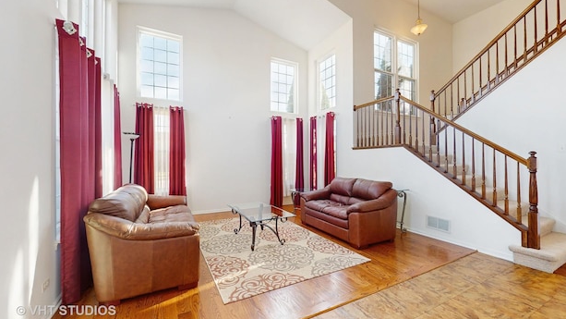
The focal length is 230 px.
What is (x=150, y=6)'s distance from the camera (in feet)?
15.5

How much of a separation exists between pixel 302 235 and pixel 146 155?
3.29 metres

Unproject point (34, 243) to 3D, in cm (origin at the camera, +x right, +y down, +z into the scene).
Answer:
(-174, 59, 160)

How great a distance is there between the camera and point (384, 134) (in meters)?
5.10

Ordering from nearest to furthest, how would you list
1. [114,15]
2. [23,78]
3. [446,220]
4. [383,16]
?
1. [23,78]
2. [446,220]
3. [114,15]
4. [383,16]

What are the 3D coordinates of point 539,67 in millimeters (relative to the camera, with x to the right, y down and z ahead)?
(3768, -1354, 3472)

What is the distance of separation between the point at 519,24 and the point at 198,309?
8.08 metres

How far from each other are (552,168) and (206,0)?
21.7 ft

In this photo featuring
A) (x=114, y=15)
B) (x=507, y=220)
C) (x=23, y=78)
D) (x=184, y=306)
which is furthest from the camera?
(x=114, y=15)

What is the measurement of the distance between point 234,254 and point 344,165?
321cm

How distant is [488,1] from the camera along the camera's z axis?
18.5 feet

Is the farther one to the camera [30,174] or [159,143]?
[159,143]

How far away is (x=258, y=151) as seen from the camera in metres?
5.65

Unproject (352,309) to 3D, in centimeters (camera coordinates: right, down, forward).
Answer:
(57, 122, 190)

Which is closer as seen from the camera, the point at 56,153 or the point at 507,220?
the point at 56,153

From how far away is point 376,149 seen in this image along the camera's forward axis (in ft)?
14.6

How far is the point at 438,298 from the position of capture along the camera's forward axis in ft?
6.71

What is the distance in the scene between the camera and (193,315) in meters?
1.82

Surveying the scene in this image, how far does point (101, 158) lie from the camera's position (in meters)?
2.50

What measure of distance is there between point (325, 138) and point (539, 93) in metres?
3.45

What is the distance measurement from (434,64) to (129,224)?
751 cm

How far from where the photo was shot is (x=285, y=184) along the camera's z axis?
592 cm

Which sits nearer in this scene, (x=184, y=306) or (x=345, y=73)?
(x=184, y=306)
